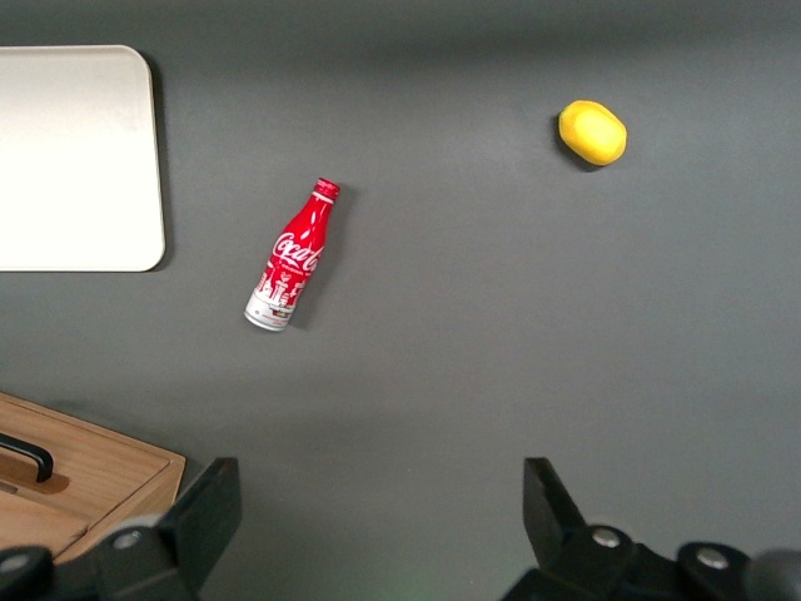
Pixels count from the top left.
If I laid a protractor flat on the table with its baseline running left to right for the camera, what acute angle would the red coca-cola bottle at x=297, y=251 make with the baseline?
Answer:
63 degrees
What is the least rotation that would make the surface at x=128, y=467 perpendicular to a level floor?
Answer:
3 degrees
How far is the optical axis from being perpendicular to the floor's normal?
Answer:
80 degrees
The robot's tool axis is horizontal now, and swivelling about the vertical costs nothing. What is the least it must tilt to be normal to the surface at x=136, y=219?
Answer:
90 degrees
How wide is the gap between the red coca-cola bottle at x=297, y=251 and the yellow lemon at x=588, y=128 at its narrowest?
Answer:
10 in
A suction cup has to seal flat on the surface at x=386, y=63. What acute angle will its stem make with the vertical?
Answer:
0 degrees
